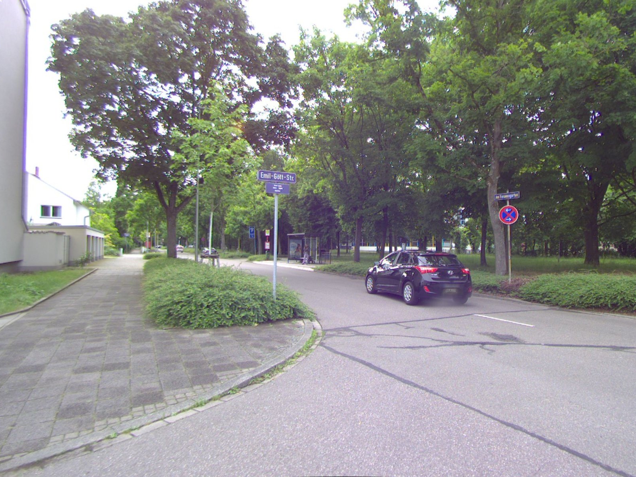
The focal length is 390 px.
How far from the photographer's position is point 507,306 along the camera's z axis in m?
9.94

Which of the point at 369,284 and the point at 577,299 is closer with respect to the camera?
the point at 577,299

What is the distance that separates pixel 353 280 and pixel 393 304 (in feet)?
22.7

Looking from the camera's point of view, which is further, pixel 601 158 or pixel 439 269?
pixel 601 158

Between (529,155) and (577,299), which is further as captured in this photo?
(529,155)

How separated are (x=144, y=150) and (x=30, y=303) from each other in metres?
13.3

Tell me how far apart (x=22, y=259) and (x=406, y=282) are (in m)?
19.8

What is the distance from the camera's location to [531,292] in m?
11.4

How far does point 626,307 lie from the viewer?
9.47 m

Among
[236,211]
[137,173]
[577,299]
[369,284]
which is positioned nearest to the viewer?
[577,299]

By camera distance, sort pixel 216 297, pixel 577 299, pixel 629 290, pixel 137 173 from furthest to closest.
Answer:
pixel 137 173 > pixel 577 299 > pixel 629 290 > pixel 216 297

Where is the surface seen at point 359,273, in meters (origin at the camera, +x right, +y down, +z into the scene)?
(2.24, 1.79, 20.55)

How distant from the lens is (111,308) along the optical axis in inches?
348

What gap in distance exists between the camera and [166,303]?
748 centimetres

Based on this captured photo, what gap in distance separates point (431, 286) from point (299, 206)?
31.7m

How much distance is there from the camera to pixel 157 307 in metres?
7.51

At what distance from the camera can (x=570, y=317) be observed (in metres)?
8.20

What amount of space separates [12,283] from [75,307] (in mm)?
3602

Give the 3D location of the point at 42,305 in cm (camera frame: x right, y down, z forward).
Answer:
(-605, 142, 904)

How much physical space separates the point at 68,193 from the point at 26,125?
3058 cm

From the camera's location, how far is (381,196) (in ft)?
72.6

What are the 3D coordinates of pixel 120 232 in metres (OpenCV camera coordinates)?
(-37.80, -1.06, 78.21)

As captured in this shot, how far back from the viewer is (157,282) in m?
8.05
